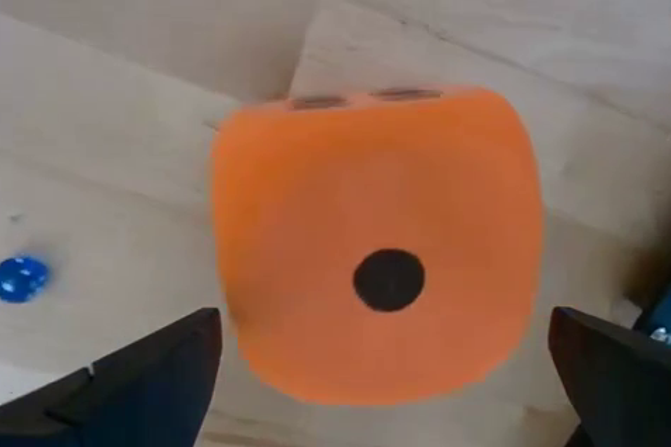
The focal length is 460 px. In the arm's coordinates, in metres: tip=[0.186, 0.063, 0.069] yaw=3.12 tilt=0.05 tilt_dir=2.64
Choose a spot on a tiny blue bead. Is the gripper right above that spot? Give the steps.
Tiny blue bead: at (18, 279)
Spot straight below the gripper: (365, 222)
Offset right in the picture ≈ -0.136 m
Offset up in the picture ≈ -0.018 m
Picture right, in the arm's axes = (cos(yaw), sin(yaw)) = (cos(3.12), sin(3.12)) = (-1.000, 0.022)
Picture up, in the arm's axes = (-sin(yaw), cos(yaw)) = (-0.022, -1.000)
Move = offset right × picture right + offset up × picture up = -0.136 × (-1.000, 0.022) + (-0.018) × (-0.022, -1.000) = (0.136, 0.015) m
Goal = tip + move = (0.186, 0.063) + (0.136, 0.015) = (0.322, 0.078) m
Distance to move = √(0.136² + 0.015²) = 0.137 m
Lined up (within 0.02 m)? 0.137 ≥ 0.02, so no
